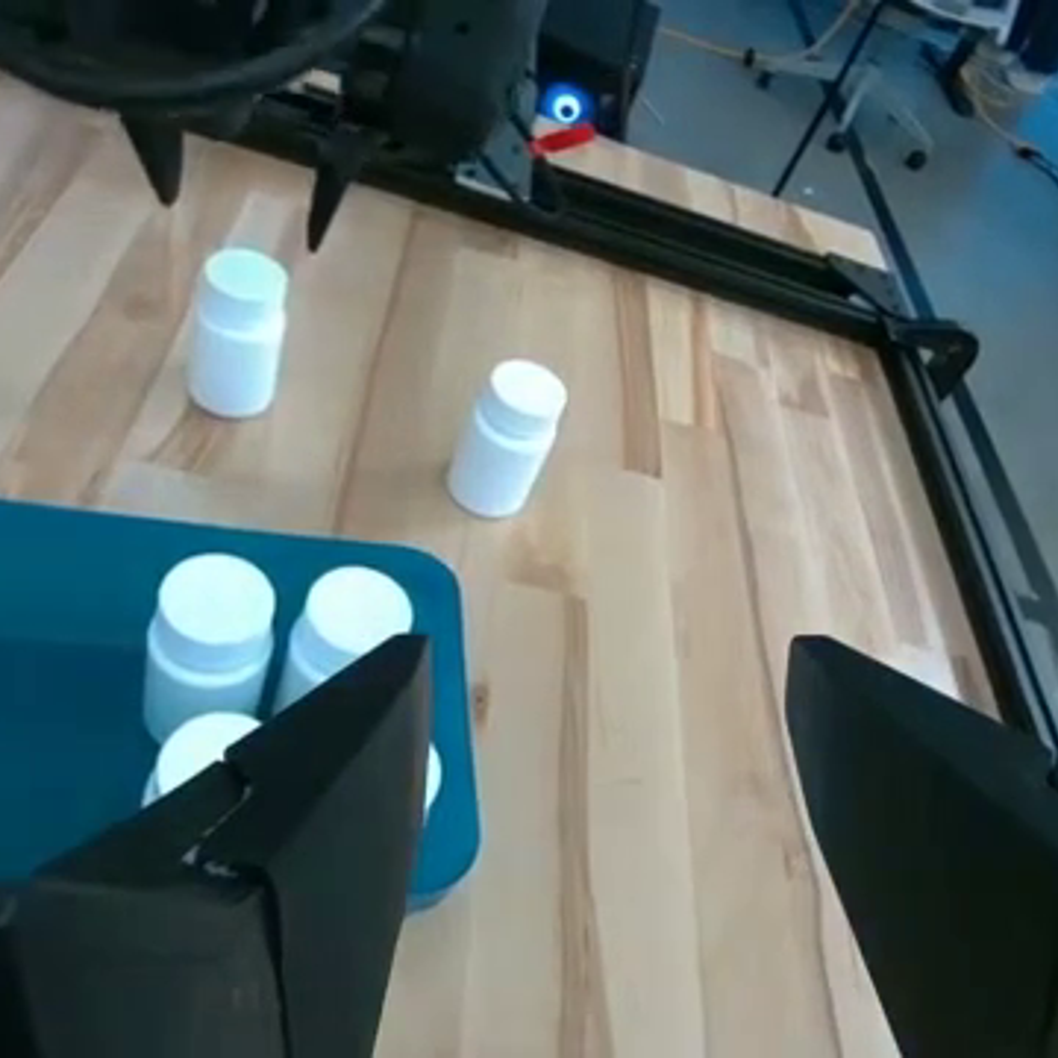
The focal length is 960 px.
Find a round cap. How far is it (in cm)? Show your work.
Location: (216, 601)
Edges: (208, 671), (222, 557)
Apparent span = sqrt((222 - 208)**2 + (671 - 557)**2) = 115 px
Actual span ~ 3.8 cm
Distance = focal length * actual span / apparent span = 960 * 3.8 / 115 = 31.7 cm
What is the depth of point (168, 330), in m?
0.482
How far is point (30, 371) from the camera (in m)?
0.436
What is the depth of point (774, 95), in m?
3.510
